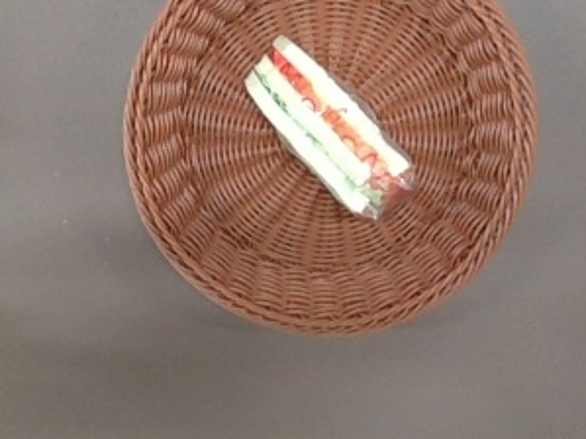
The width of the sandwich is 51 mm.
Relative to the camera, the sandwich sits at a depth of 495 mm.
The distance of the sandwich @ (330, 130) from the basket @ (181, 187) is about 143 mm.
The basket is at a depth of 582 mm.
